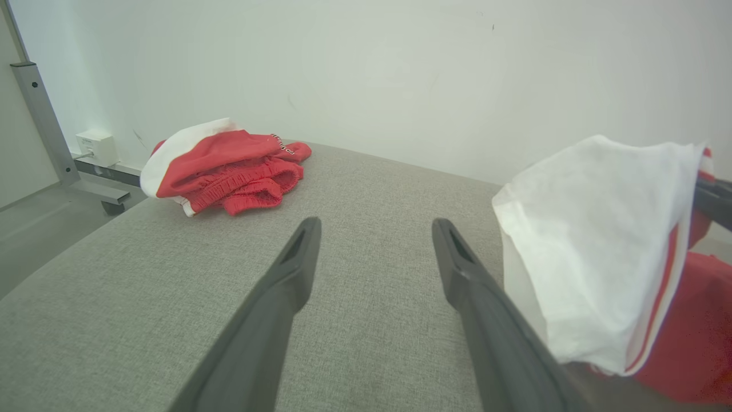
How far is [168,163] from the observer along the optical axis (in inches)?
10.14

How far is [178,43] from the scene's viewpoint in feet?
2.07

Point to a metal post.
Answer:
(39, 119)

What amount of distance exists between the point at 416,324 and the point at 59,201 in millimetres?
1011

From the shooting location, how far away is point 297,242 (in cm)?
9.3

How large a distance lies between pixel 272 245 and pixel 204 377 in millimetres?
218

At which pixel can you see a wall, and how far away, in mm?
(401,69), 583 mm

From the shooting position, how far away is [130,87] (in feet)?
2.30

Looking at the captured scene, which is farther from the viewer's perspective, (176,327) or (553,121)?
(553,121)

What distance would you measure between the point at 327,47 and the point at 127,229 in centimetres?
51.8

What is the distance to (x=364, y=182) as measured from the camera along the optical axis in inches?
15.19

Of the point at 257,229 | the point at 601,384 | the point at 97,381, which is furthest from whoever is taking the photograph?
the point at 257,229

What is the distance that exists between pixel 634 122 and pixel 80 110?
1.42 meters

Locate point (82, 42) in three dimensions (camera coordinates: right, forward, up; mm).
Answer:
(-737, 663, 454)

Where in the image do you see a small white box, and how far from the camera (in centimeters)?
(95,146), 75.1 centimeters

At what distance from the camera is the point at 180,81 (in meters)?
0.67

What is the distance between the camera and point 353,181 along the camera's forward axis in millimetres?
384

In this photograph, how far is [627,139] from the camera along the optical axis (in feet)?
1.86

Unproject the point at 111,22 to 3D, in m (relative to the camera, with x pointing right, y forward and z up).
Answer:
(-0.622, 0.628, 0.476)

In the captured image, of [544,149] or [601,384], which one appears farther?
[544,149]
